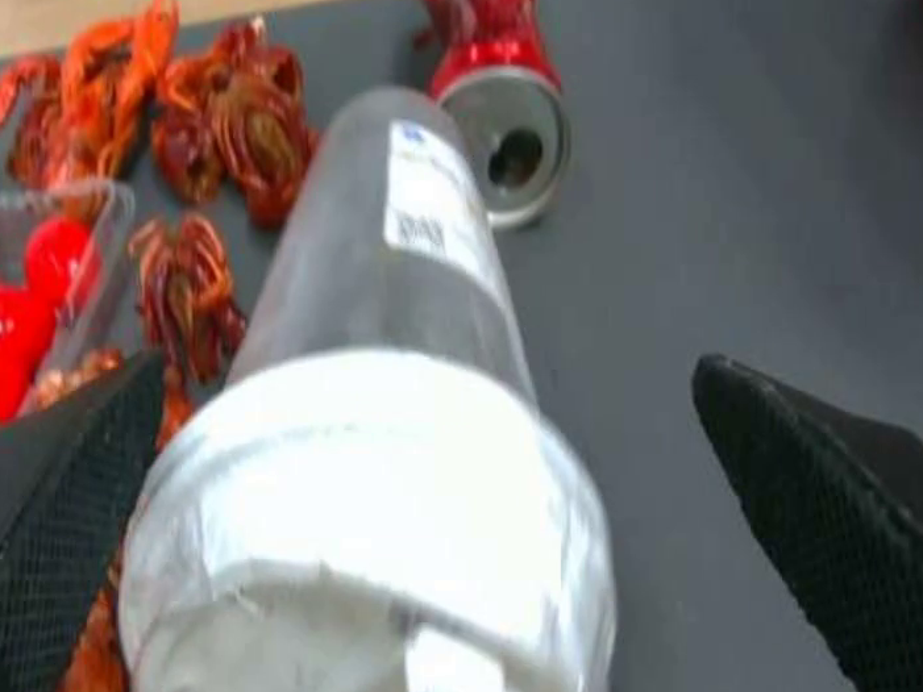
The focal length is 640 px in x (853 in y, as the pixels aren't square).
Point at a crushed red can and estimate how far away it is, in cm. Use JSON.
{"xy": [483, 8], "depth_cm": 25.9}
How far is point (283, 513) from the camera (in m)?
0.087
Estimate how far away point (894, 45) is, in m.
0.283
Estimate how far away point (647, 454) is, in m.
0.187
